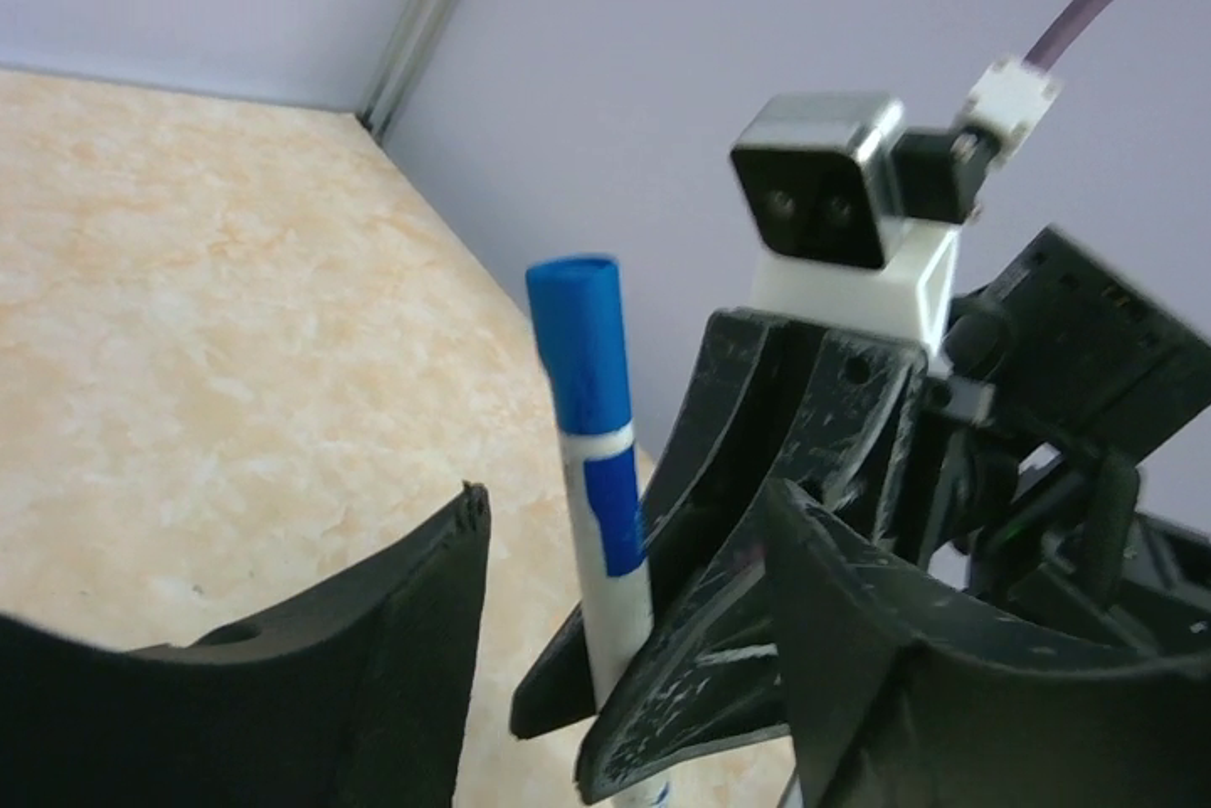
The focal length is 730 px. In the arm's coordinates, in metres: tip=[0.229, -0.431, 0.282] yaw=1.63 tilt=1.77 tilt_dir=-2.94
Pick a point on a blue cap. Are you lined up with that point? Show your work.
Blue cap: at (572, 285)
Spot straight below the gripper: (630, 498)
Gap right in the image ~ -0.034 m
Gap up in the image ~ 0.003 m
Image right, in the arm's axes = (cos(yaw), sin(yaw)) = (cos(1.63), sin(1.63)) = (-0.059, 0.998)
Image up, in the arm's axes = (-sin(yaw), cos(yaw)) = (-0.998, -0.059)
Move = gap right * image right + gap up * image up = -0.034 * (-0.059, 0.998) + 0.003 * (-0.998, -0.059) = (-0.001, -0.034) m
New position = tip + move = (0.229, -0.431) + (-0.001, -0.034) = (0.228, -0.465) m
Length of the move = sqrt((-0.001)**2 + (-0.034)**2) = 0.034 m
Lined up (within 0.02 m)? 0.034 >= 0.02, so no
